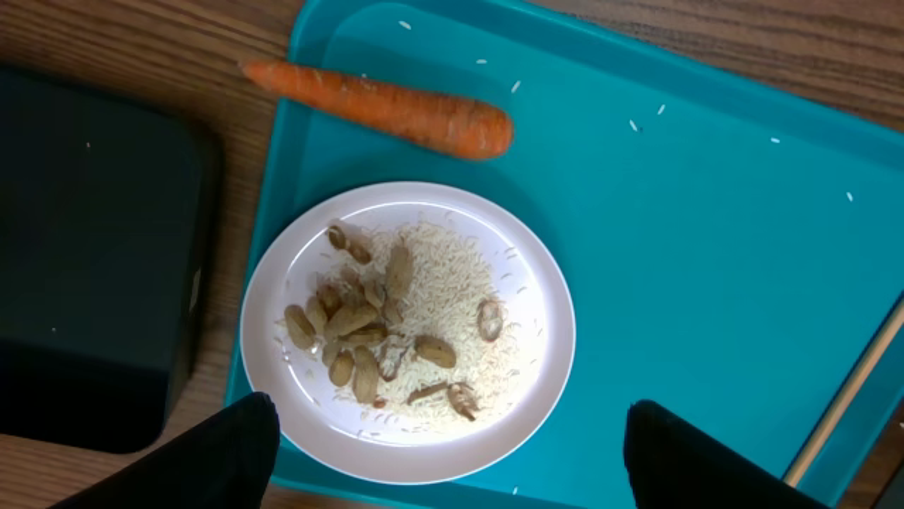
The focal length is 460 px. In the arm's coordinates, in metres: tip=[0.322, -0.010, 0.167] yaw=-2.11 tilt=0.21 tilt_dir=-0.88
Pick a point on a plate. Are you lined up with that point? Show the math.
Plate: at (372, 444)
Where the gripper would land: (431, 240)
Gap right in the image ≈ -0.038 m
Gap up in the image ≈ -0.133 m
Image right, in the arm's axes = (cos(yaw), sin(yaw)) = (cos(-2.11), sin(-2.11)) = (-0.513, -0.858)
Image up, in the arm's axes = (-sin(yaw), cos(yaw)) = (0.858, -0.513)
Move = gap right * image right + gap up * image up = -0.038 * (-0.513, -0.858) + (-0.133) * (0.858, -0.513) = (-0.095, 0.101) m
Target = tip + move = (0.322, -0.010) + (-0.095, 0.101) = (0.227, 0.091) m
Distance to move = sqrt((-0.095)^2 + 0.101^2) = 0.139 m
Lined up (within 0.02 m)? 0.139 >= 0.02, so no
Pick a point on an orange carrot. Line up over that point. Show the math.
Orange carrot: at (454, 125)
Where the gripper would land: (431, 240)
Gap right in the image ≈ 0.011 m
Gap up in the image ≈ 0.060 m
Image right, in the arm's axes = (cos(yaw), sin(yaw)) = (cos(-2.11), sin(-2.11)) = (-0.513, -0.858)
Image up, in the arm's axes = (-sin(yaw), cos(yaw)) = (0.858, -0.513)
Move = gap right * image right + gap up * image up = 0.011 * (-0.513, -0.858) + 0.060 * (0.858, -0.513) = (0.046, -0.040) m
Target = tip + move = (0.322, -0.010) + (0.046, -0.040) = (0.368, -0.050) m
Distance to move = sqrt(0.046^2 + (-0.040)^2) = 0.061 m
Lined up to begin with (within 0.02 m)? 0.061 >= 0.02, so no
